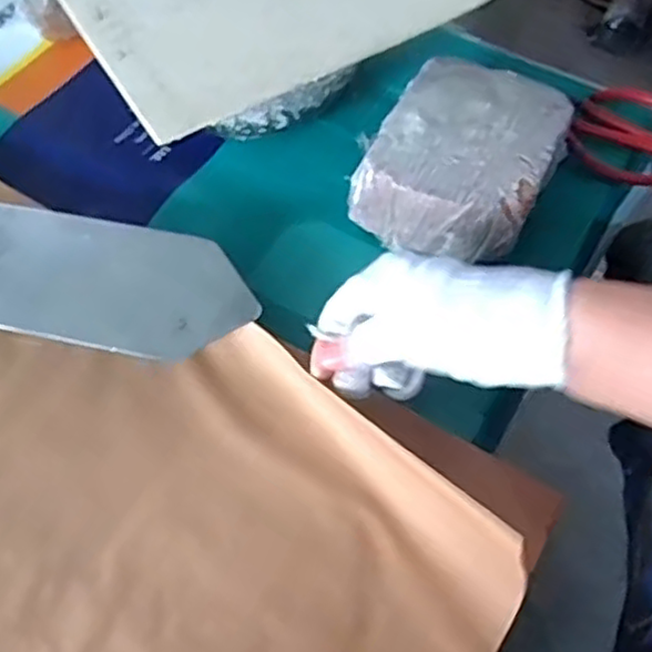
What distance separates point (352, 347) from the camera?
409 millimetres

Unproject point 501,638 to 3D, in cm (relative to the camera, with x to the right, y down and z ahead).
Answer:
(9.2, 16.5, 38.4)

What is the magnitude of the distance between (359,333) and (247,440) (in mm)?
100

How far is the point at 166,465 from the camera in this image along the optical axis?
1.412ft

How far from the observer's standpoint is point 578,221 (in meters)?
0.582

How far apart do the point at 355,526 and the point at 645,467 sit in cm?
22.0

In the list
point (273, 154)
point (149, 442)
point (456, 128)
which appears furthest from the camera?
point (273, 154)

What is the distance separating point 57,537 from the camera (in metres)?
0.404

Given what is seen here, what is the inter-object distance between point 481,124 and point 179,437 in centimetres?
30.1

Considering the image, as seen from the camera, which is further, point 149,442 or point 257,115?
point 257,115

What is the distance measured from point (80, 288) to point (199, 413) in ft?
0.382

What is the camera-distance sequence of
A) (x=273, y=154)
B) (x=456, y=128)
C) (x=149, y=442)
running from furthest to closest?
1. (x=273, y=154)
2. (x=456, y=128)
3. (x=149, y=442)

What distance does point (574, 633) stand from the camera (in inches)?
40.87

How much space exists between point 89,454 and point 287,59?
1.020 ft

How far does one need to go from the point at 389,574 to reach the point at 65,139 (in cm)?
42.6

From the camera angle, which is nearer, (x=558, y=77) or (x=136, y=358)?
(x=136, y=358)

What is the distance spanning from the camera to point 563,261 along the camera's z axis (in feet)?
1.900

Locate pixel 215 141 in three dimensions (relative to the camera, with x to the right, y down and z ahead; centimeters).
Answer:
(-8.8, -14.6, 57.5)

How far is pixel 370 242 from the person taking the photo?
21.13 inches

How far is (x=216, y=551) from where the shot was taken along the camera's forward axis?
1.336 ft

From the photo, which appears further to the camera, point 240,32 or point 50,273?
point 240,32

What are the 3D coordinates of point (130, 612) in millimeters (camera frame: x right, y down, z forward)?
(-109, 160, 387)

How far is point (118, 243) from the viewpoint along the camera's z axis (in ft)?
1.605
